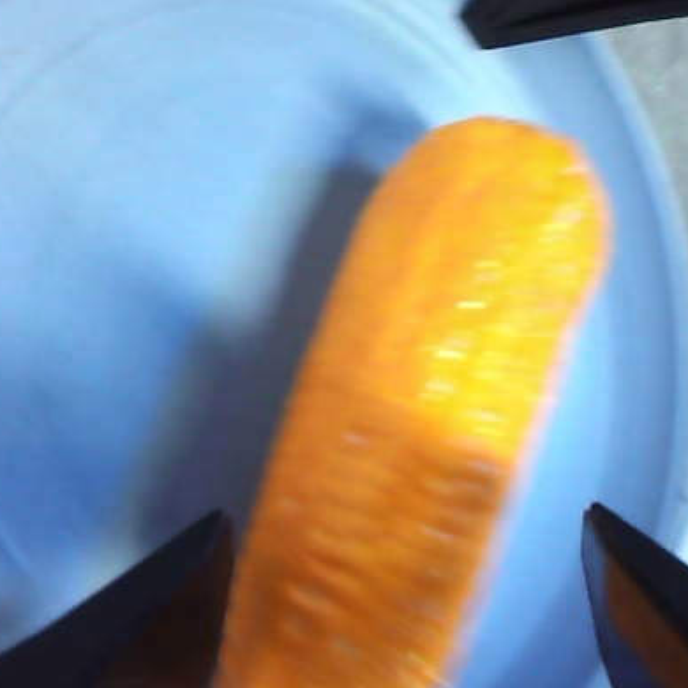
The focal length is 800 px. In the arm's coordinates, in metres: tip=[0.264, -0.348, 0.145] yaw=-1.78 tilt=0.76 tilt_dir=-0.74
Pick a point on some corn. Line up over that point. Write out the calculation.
Corn: at (424, 445)
Going straight down, the gripper lands at: (224, 549)
Offset right in the image ≈ 0.021 m
Offset up in the image ≈ 0.020 m
Image right, in the arm's axes = (cos(yaw), sin(yaw)) = (cos(-1.78), sin(-1.78)) = (-0.208, -0.978)
Image up, in the arm's axes = (-sin(yaw), cos(yaw)) = (0.978, -0.208)
Move = offset right * image right + offset up * image up = 0.021 * (-0.208, -0.978) + 0.020 * (0.978, -0.208) = (0.015, -0.025) m
Goal = tip + move = (0.264, -0.348) + (0.015, -0.025) = (0.279, -0.373) m
Length of the move = sqrt(0.015^2 + (-0.025)^2) = 0.029 m
Lined up before the move (within 0.02 m)? 0.029 >= 0.02, so no
